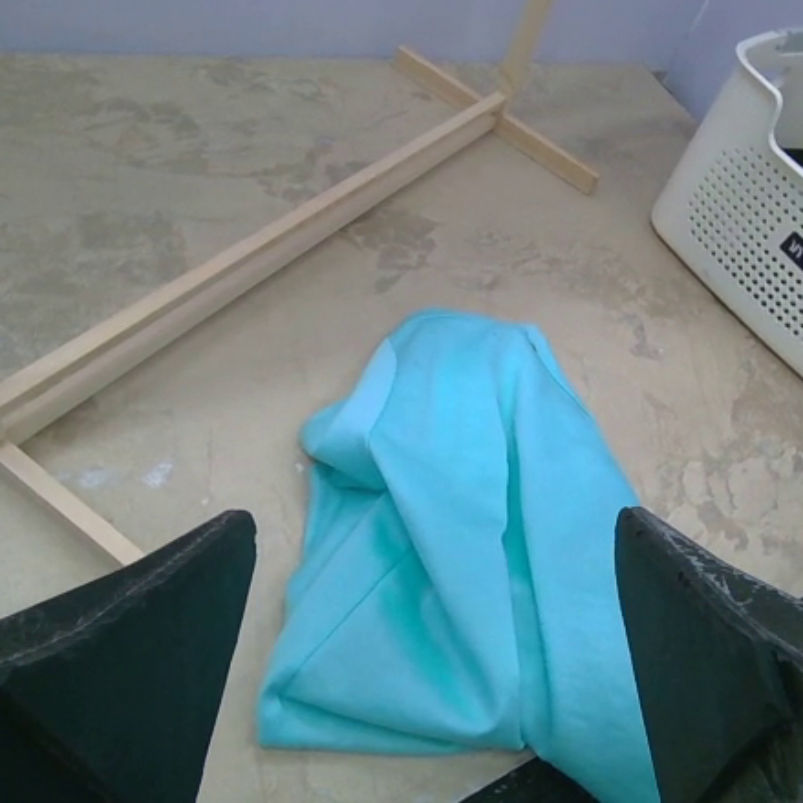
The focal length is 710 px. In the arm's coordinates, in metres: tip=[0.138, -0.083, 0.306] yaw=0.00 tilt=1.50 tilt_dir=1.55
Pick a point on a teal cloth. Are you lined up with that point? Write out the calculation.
Teal cloth: pixel (454, 624)
Spot straight below the gripper: (283, 782)
Offset right in the picture ~ 0.074 m
Offset up in the picture ~ 0.070 m
Picture right, in the arm's axes = (cos(yaw), sin(yaw)) = (cos(0.00), sin(0.00)) = (1.000, 0.000)
Picture up, in the arm's axes = (-sin(yaw), cos(yaw)) = (0.000, 1.000)
Move = offset right * picture right + offset up * picture up = 0.074 * (1.000, 0.000) + 0.070 * (0.000, 1.000) = (0.074, 0.070) m
New position = tip + move = (0.138, -0.083) + (0.074, 0.070) = (0.212, -0.013) m
Length of the move = sqrt(0.074**2 + 0.070**2) = 0.102 m
Lined up (within 0.02 m)? 0.102 >= 0.02, so no
